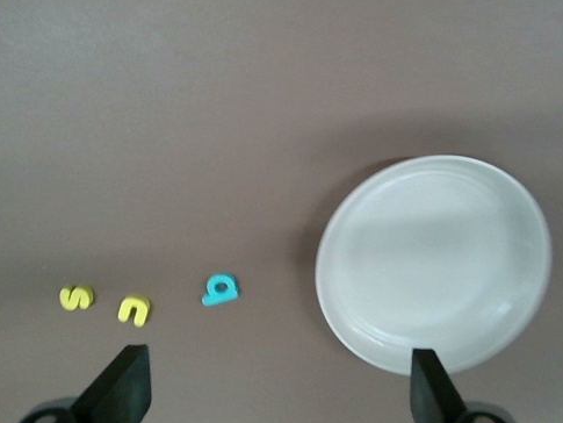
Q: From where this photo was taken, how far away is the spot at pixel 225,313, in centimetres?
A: 41 cm or so.
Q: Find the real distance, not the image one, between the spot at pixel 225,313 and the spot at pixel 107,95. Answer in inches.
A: roughly 8 in
